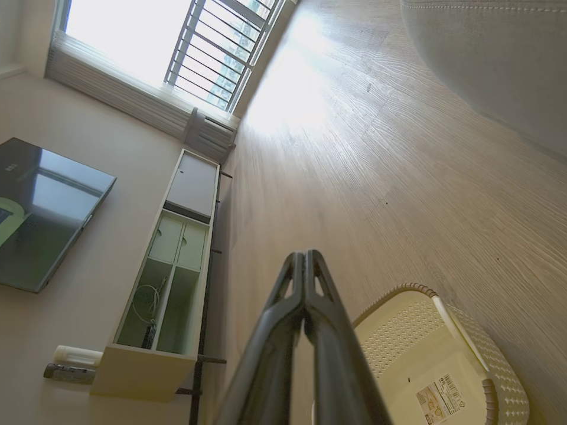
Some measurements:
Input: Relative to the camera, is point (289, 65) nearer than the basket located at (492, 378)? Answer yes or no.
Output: no
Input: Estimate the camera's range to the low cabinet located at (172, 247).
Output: approximately 1.76 metres
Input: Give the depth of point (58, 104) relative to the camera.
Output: approximately 2.99 metres
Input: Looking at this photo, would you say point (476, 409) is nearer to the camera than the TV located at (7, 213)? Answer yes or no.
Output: yes
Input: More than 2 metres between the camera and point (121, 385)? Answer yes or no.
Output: no
